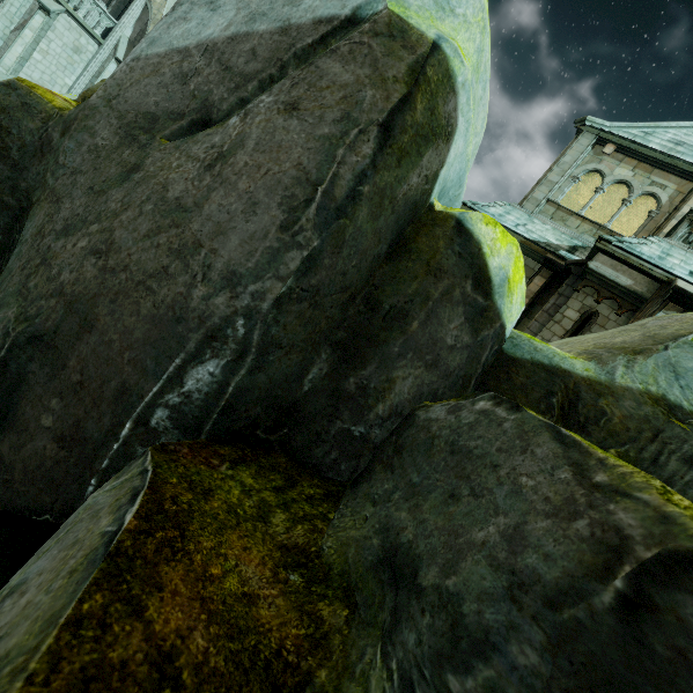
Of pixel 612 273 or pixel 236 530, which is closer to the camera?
pixel 236 530

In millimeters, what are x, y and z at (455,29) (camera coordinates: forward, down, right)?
(2127, -1857, 633)

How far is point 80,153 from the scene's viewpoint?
2.16 m

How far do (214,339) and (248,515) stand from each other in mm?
744

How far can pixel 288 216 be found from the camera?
1648 millimetres

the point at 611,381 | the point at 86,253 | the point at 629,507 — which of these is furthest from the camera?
the point at 611,381

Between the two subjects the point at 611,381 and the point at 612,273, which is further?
the point at 612,273

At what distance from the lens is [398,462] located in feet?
5.65

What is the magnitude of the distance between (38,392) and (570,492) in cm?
229

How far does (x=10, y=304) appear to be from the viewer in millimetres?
1899

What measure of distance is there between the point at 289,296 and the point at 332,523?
0.98 meters

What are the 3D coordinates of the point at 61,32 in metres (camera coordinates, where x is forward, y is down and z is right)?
(19.75, -17.39, -15.80)

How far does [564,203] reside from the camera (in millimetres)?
18045

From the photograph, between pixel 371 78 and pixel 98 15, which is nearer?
pixel 371 78

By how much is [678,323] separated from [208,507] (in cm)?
328

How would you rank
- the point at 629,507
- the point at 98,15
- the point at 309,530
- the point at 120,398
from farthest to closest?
the point at 98,15, the point at 120,398, the point at 309,530, the point at 629,507

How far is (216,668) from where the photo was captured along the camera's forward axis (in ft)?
2.62

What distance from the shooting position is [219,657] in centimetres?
82

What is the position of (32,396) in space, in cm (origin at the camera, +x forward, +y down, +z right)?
(185, 25, -159)

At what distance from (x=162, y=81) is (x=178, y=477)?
2357 mm

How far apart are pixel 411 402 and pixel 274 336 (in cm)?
84

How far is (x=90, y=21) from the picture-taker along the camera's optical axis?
22.4 m

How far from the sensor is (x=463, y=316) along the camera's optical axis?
7.05 ft
